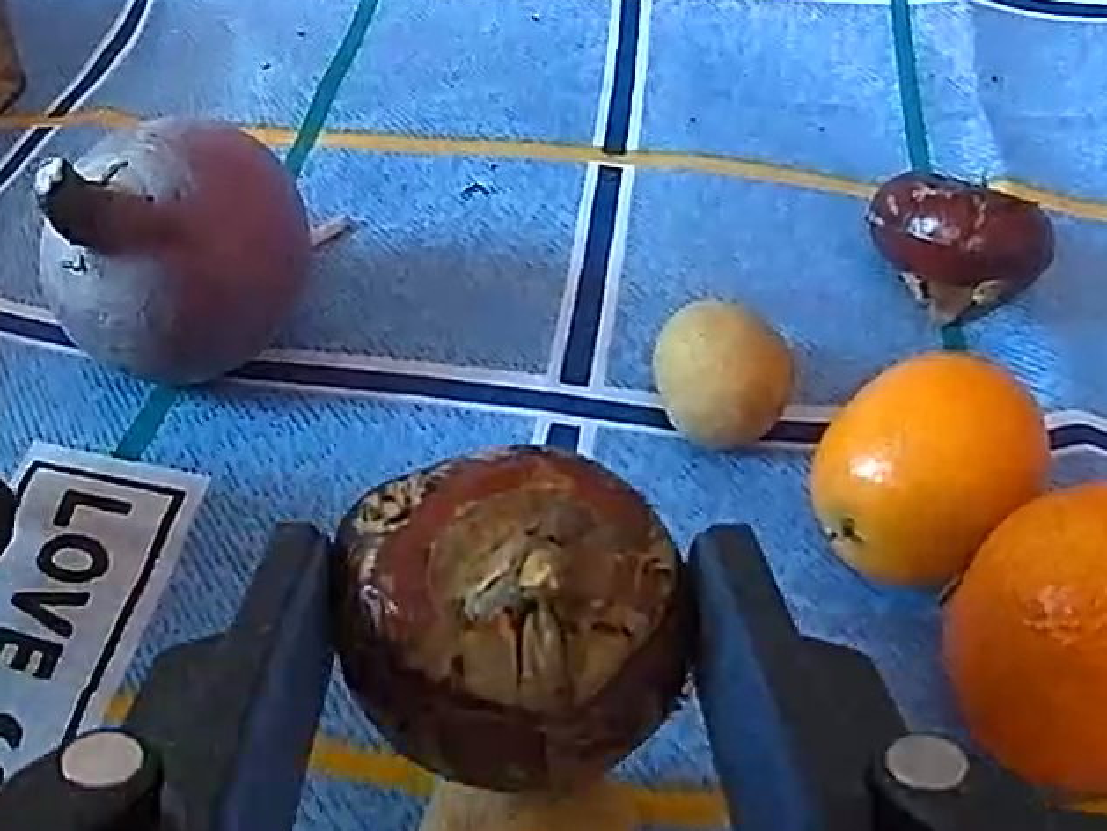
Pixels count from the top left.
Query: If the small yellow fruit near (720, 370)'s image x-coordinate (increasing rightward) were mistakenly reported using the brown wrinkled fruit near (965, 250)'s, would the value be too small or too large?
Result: too large
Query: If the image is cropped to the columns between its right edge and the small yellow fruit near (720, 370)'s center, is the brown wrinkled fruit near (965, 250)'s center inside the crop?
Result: yes
